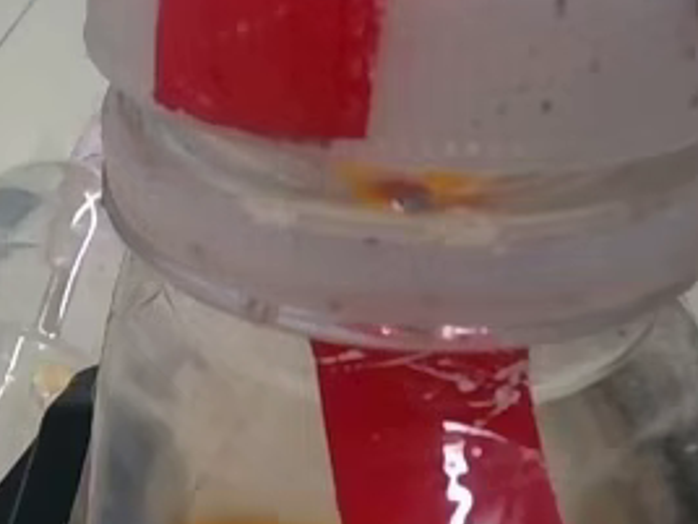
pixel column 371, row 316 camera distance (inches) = 2.3
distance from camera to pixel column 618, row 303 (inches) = 2.4
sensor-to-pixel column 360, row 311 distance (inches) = 2.3
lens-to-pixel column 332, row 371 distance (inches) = 2.4
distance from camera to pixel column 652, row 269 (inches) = 2.4
